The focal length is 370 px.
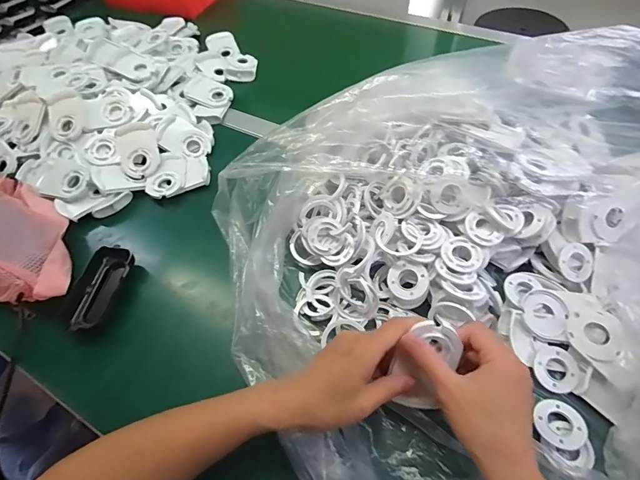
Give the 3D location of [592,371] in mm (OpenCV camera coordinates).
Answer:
(269, 130, 363)

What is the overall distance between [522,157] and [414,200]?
0.483ft

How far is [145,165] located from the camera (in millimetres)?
554

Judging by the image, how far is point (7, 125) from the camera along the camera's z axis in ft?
2.035

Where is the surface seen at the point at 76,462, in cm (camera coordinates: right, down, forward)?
(-20.0, 18.3, 30.1)

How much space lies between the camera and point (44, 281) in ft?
1.355

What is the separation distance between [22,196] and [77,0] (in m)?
0.697

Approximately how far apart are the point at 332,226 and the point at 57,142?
0.476m

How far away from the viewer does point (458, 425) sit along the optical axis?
0.283 m

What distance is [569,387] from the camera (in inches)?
14.55

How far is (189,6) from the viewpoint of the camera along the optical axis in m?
0.850

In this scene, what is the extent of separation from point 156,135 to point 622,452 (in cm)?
66.8

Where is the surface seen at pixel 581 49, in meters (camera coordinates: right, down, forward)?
(0.286, -0.209, 0.402)

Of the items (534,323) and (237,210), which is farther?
(237,210)

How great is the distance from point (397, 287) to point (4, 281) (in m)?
0.441

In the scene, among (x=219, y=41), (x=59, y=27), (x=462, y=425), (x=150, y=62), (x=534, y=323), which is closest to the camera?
(x=462, y=425)

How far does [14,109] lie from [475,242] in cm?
77.0

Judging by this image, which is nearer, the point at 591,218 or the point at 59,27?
the point at 591,218

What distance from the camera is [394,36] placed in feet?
3.942

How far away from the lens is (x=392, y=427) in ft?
1.182

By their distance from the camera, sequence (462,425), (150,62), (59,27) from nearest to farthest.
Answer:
(462,425) → (150,62) → (59,27)

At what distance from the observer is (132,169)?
1.802 feet

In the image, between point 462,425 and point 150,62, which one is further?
point 150,62
